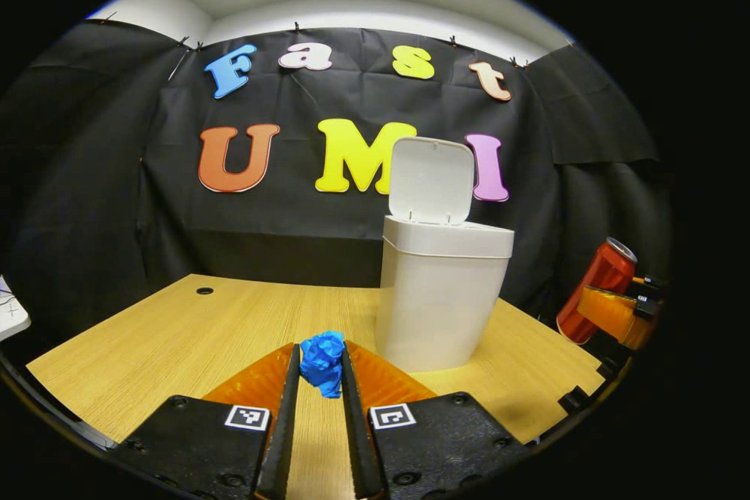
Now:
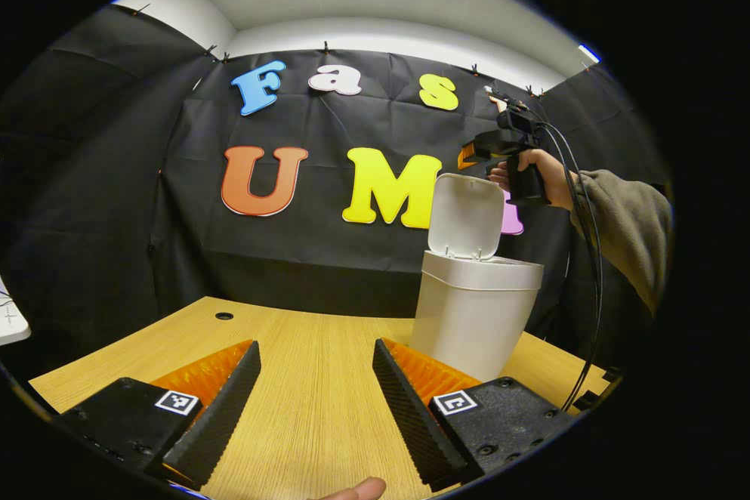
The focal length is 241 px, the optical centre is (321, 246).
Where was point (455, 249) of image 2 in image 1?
[421, 214]
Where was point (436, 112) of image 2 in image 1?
[411, 81]
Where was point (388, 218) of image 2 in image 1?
[362, 186]
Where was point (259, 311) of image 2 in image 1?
[238, 285]
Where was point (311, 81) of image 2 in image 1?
[282, 60]
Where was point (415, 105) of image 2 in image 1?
[388, 75]
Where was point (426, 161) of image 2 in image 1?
[399, 128]
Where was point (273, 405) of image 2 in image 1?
[232, 369]
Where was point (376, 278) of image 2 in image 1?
[352, 247]
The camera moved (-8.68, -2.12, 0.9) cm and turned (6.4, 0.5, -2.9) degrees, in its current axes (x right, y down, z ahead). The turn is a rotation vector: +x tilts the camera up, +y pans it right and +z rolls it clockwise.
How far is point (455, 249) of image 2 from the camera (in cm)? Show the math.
In image 1: (421, 214)
Lens distortion: too large to triangulate
Estimated depth ≈ 47.2 cm
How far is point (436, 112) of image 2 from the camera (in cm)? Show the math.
In image 1: (411, 81)
Lens distortion: too large to triangulate
Estimated depth ≈ 81.4 cm
